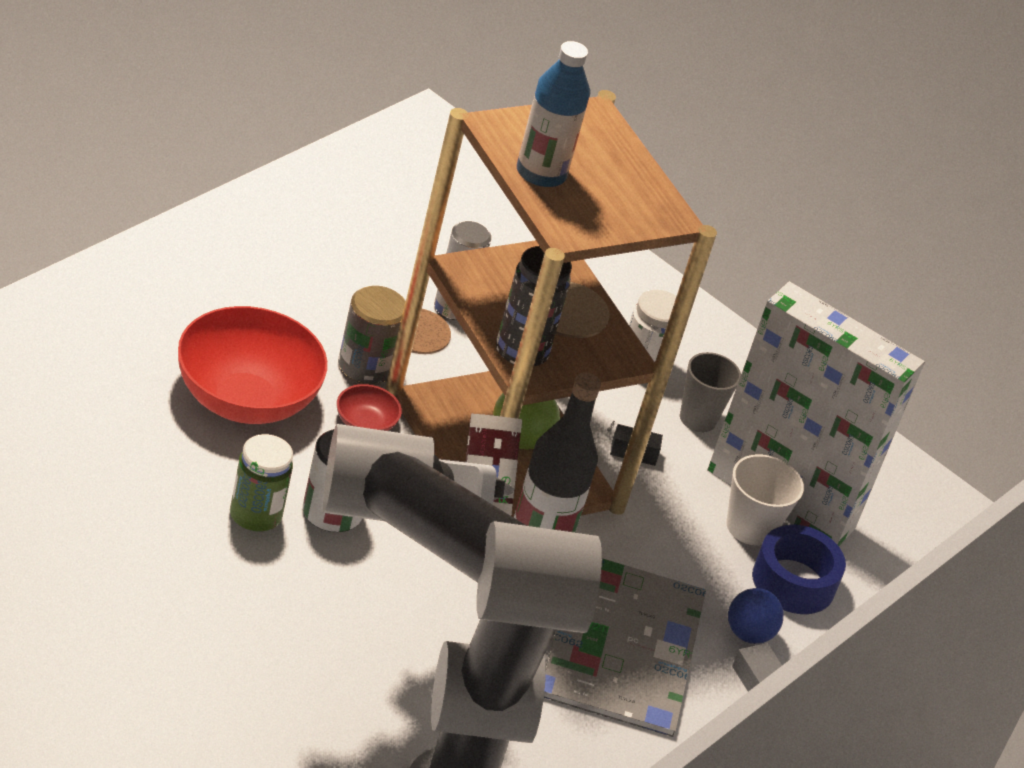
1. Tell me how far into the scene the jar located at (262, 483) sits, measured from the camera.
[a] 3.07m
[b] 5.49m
a
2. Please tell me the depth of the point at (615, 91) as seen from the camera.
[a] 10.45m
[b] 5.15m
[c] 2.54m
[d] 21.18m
b
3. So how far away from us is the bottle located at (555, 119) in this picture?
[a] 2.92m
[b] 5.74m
a
